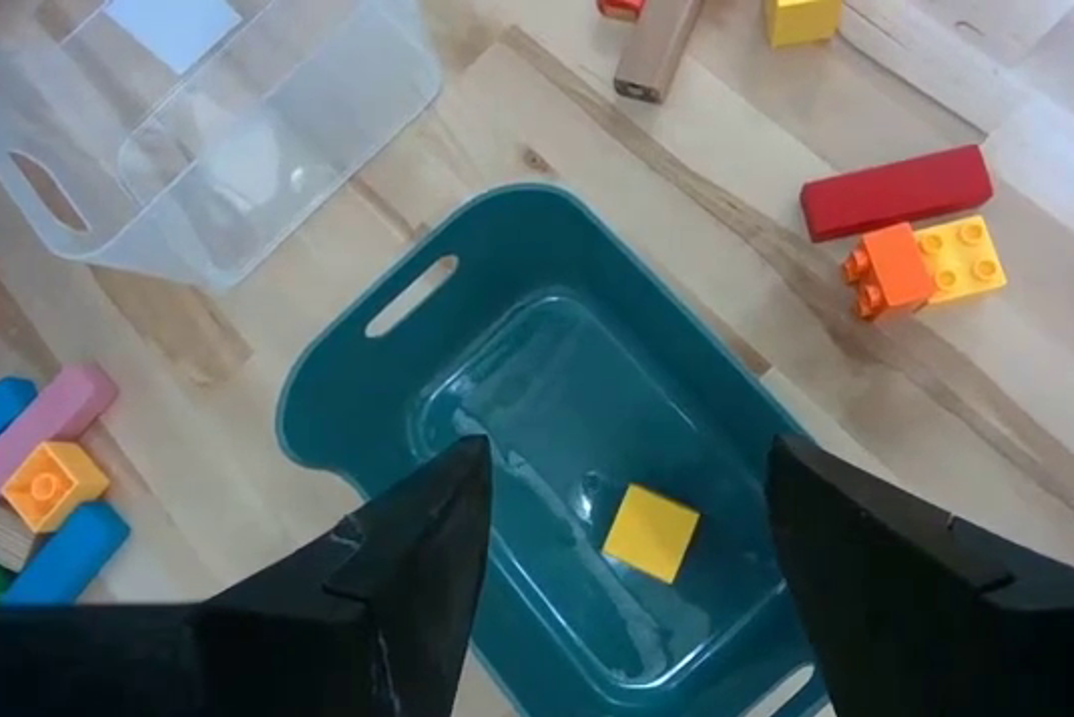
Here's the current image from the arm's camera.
Taking depth into account, the red bar at (896, 189) and the orange-yellow block at (928, 256) are 35 millimeters apart.
The width of the yellow cube at (649, 527) is 30 millimeters.
Edge to edge, the orange-yellow block at (928, 256) spans 29 millimeters.
The depth of the orange-yellow block at (928, 256) is 270 millimeters.
